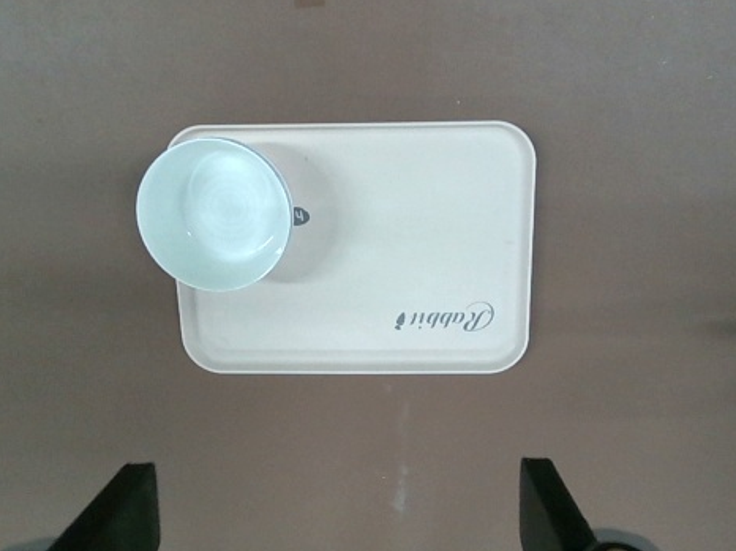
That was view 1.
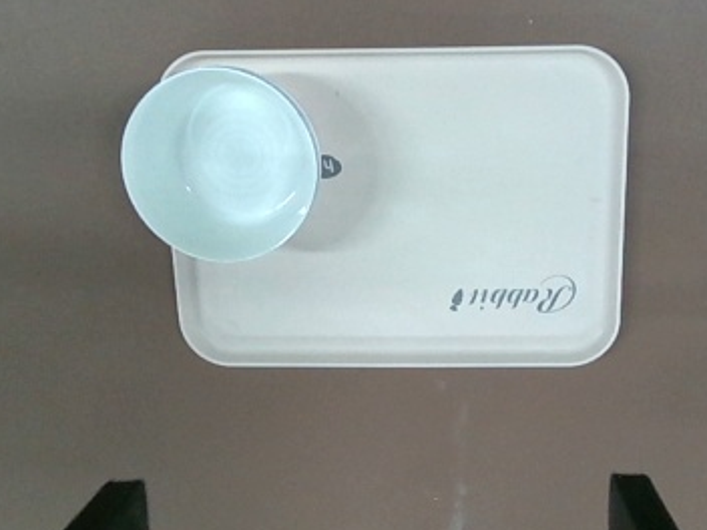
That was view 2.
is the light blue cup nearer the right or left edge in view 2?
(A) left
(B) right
A
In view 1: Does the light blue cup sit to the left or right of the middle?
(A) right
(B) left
B
